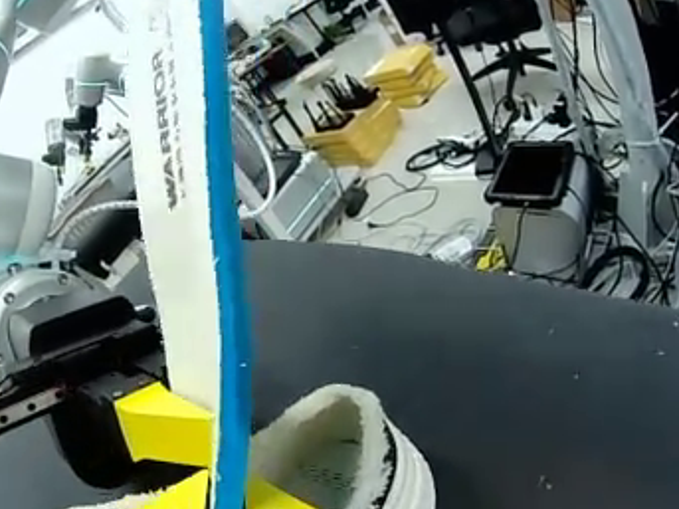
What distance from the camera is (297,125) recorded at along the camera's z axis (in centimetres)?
245.0

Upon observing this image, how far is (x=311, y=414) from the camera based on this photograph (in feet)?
0.530

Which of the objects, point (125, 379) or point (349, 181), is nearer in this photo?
point (125, 379)

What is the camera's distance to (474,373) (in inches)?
7.54

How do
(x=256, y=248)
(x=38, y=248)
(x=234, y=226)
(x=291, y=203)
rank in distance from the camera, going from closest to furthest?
1. (x=234, y=226)
2. (x=38, y=248)
3. (x=256, y=248)
4. (x=291, y=203)

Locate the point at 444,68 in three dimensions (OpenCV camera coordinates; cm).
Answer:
(83.5, -136.6, 281.6)

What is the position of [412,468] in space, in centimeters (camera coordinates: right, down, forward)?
(3.1, 7.6, 14.0)

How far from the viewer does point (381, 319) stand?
0.249 m

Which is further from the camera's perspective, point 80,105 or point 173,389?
point 80,105

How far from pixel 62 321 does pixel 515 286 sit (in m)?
0.243

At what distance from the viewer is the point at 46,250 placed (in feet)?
0.955

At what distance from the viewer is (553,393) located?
0.536ft

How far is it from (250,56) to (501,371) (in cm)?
241.1

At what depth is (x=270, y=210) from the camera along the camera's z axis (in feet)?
5.284

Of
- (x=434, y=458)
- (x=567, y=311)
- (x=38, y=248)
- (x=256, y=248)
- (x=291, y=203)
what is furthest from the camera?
(x=291, y=203)

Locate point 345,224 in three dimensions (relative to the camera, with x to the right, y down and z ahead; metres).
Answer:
(0.029, -0.135, 1.903)

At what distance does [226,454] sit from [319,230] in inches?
71.12

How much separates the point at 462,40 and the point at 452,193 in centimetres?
87.3

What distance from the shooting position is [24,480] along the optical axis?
29.4 cm

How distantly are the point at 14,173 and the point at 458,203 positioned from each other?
5.131 feet

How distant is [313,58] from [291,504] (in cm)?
598.2

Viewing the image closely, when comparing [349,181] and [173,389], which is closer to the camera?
[173,389]

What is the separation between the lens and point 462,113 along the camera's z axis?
2.165 metres
